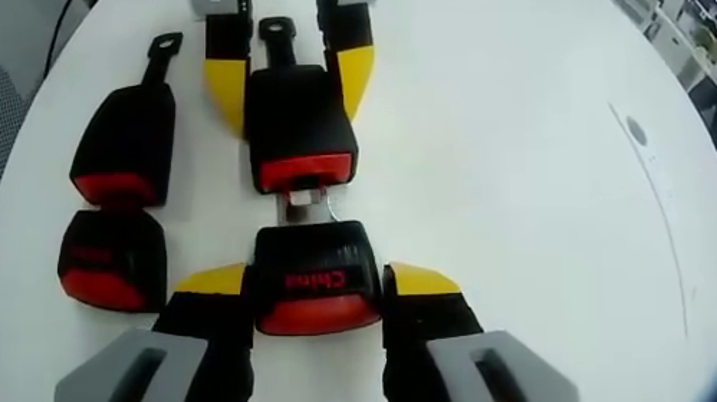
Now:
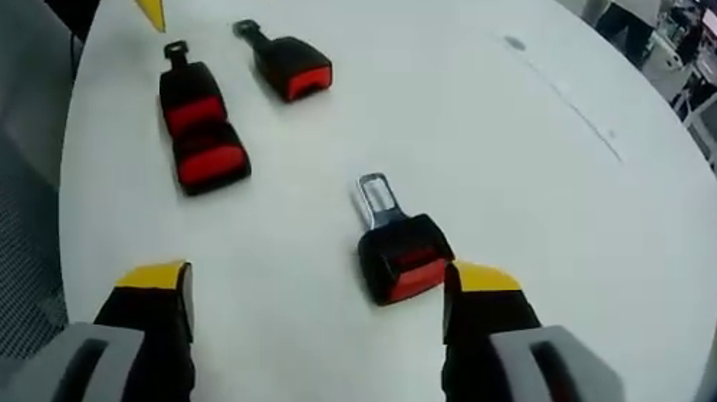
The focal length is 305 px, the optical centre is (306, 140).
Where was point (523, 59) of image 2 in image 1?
[640, 155]
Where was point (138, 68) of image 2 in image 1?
[118, 63]
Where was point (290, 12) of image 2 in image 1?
hidden
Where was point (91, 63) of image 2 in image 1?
[78, 47]
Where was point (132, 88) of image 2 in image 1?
[97, 94]
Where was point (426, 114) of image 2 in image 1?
[504, 254]
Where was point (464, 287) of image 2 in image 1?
on the gripper
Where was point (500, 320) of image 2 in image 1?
on the gripper
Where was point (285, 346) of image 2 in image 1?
out of view
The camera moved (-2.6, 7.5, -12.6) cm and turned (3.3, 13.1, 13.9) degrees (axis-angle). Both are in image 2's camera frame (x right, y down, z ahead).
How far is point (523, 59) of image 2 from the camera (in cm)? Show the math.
In image 1: (640, 155)
Lens distortion: too large to triangulate
Depth ≈ 40.2 cm
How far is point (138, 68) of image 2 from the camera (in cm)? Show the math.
In image 1: (118, 63)
Lens distortion: too large to triangulate
Depth ≈ 30.6 cm
